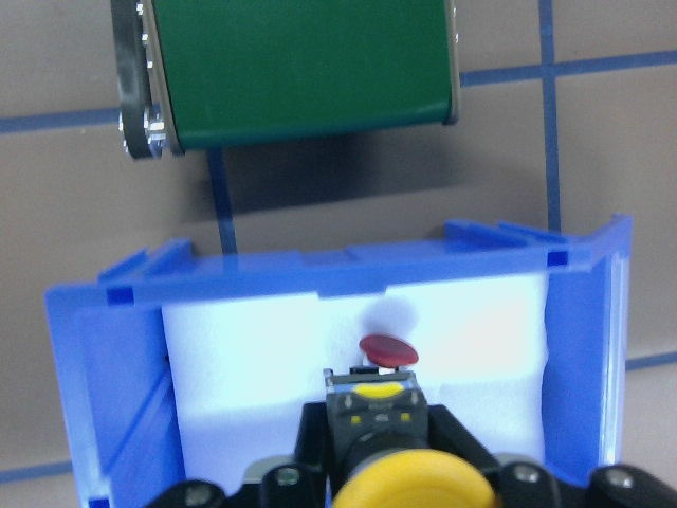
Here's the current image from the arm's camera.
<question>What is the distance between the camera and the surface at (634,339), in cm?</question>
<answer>38.9 cm from the camera.</answer>
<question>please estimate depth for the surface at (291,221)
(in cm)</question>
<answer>34.0 cm.</answer>
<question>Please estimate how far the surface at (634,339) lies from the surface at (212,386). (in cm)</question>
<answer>~32.4 cm</answer>
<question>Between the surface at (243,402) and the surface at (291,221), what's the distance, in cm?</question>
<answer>It's about 12.5 cm.</answer>
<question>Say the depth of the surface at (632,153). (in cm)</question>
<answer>The surface at (632,153) sits about 36.4 cm away.</answer>
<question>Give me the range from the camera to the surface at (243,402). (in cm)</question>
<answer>Depth: 32.5 cm.</answer>
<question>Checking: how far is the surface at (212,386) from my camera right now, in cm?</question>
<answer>Estimated at 32.0 cm.</answer>
